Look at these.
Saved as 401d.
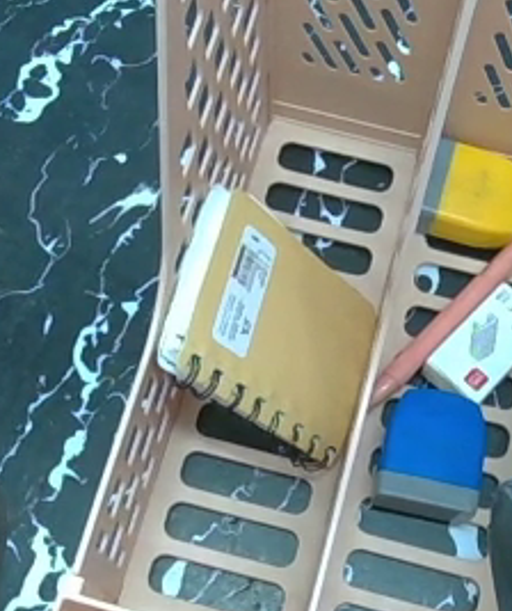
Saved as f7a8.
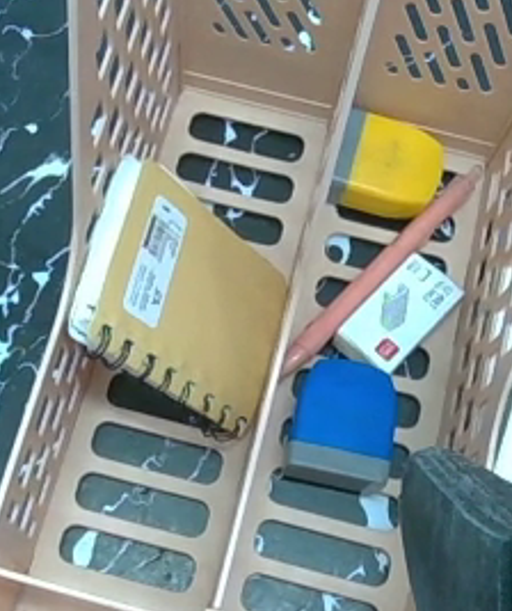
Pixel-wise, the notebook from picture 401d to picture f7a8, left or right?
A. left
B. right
A.
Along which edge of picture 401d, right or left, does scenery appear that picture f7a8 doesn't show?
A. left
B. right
A.
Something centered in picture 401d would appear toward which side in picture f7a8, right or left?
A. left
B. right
A.
